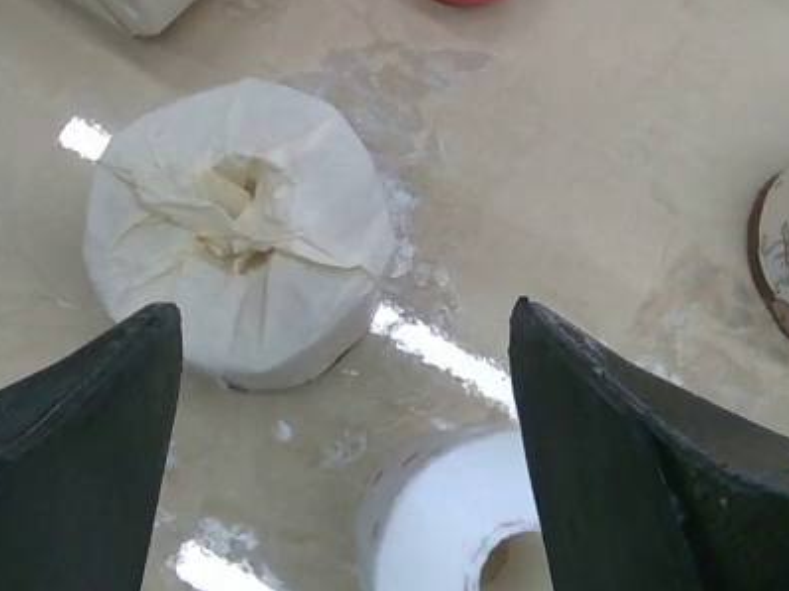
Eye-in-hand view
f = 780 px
[request] Which side of the photo, top or bottom, should a crop start from so that the cream-wrapped paper towel roll at column 236, row 203 disappears before the bare white roll at column 450, row 552?
[reply] top
[request] To slide the bare white roll at column 450, row 552 horizontally in the image until it touches the cream-wrapped paper towel roll at column 236, row 203, which way does the bare white roll at column 450, row 552 move, right or left?
[reply] left
[request] If the bare white roll at column 450, row 552 were pushed directly away from the cream-wrapped paper towel roll at column 236, row 203, would it move to the left or right in the image?
[reply] right
[request] Suppose the wrist-camera picture is spun 180 degrees. Of the bare white roll at column 450, row 552 or the cream-wrapped paper towel roll at column 236, row 203, which ends up closer to the image's top?
[reply] the bare white roll
